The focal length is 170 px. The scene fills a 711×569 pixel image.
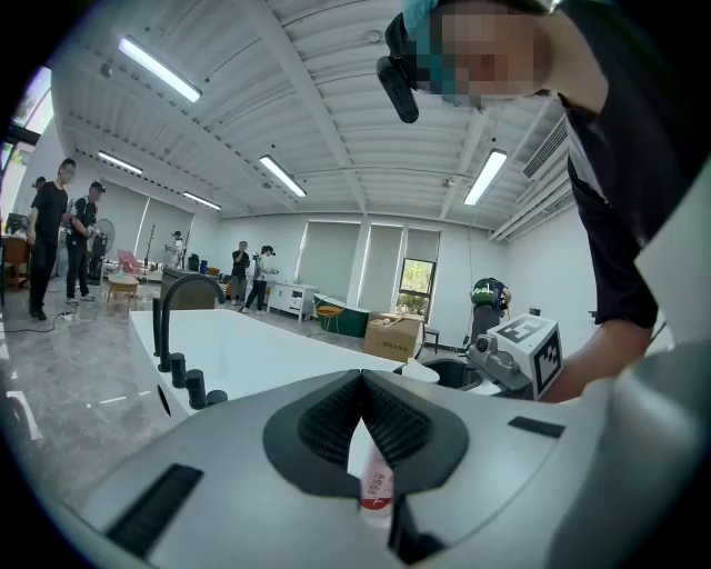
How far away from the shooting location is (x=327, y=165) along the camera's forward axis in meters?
2.470

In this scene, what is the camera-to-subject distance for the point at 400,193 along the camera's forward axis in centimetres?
299.3

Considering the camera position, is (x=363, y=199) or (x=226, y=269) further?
(x=226, y=269)

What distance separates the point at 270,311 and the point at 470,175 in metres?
4.866

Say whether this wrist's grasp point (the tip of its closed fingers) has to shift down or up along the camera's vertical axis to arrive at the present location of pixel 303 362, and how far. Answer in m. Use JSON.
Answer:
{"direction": "down", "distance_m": 0.396}

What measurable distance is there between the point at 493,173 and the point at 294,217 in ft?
14.356

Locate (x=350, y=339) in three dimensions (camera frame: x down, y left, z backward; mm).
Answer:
(1018, 107, -2998)

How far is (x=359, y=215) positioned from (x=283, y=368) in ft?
12.407

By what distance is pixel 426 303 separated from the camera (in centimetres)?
361.6

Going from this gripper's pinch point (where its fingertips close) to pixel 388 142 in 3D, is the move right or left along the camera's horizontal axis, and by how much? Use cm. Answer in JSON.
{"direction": "right", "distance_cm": 41.9}

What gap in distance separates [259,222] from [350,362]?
5226 mm

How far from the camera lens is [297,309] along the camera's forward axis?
365.0 cm

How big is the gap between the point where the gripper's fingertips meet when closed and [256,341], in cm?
107.0

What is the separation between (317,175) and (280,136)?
3.349ft

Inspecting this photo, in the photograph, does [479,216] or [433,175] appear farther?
[479,216]

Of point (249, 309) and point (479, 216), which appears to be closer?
point (479, 216)

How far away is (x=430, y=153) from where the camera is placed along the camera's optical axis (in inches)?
72.51

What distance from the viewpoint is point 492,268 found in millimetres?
3050

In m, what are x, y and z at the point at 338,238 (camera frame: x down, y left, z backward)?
(-1.130, 0.443, -4.022)

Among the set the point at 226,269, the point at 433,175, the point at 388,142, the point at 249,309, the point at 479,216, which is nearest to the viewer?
the point at 388,142

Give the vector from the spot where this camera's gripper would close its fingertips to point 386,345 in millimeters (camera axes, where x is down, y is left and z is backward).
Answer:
(817, -416, -2189)

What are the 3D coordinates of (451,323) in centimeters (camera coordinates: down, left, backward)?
(85.5, -204.9, -328.3)

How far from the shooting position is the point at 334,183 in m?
3.030

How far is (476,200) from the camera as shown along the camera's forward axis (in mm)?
2100

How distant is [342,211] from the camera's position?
12.260 ft

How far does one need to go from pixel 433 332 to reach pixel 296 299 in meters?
2.917

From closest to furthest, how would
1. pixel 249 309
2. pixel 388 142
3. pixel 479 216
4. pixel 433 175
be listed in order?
1. pixel 388 142
2. pixel 433 175
3. pixel 479 216
4. pixel 249 309
